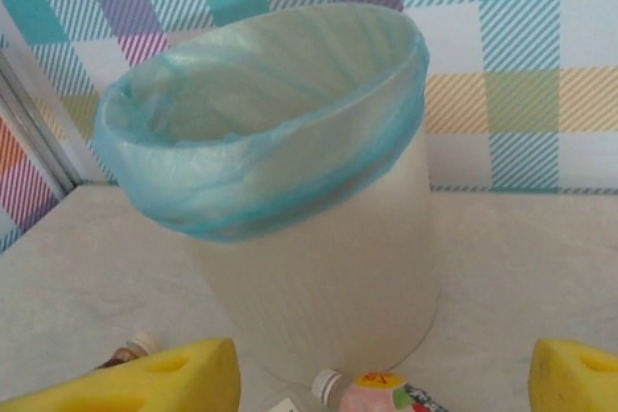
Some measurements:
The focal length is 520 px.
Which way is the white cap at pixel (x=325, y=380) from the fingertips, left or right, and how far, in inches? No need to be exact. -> left by 2 inches
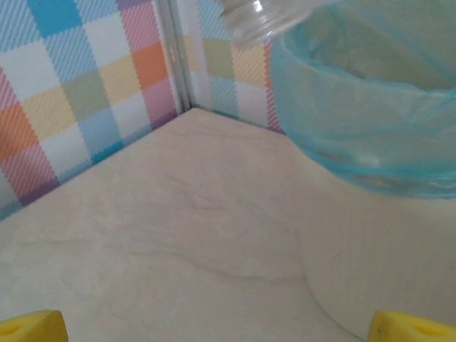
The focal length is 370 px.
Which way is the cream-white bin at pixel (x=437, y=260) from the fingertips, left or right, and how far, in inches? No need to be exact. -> right by 7 inches
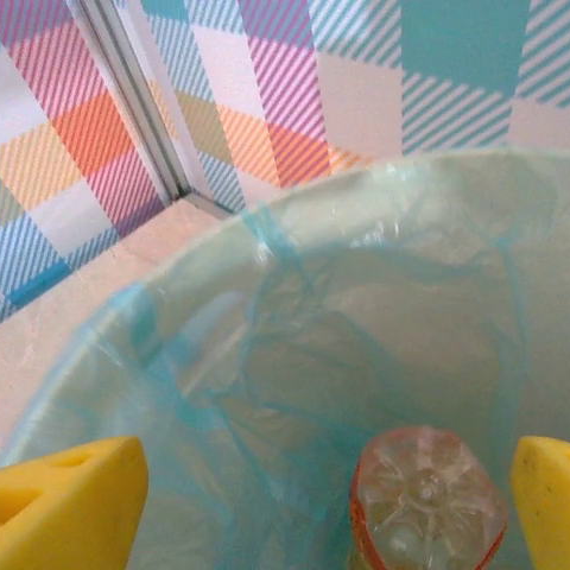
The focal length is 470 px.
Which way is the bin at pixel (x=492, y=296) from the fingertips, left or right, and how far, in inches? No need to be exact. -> right by 3 inches
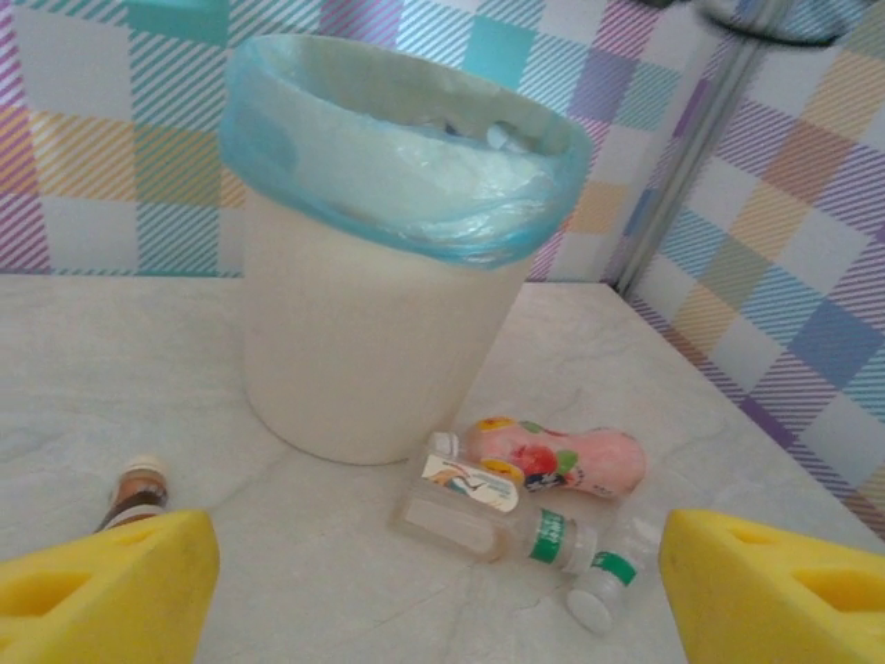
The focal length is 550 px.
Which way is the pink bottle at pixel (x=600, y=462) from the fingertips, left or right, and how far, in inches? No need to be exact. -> right by 6 inches
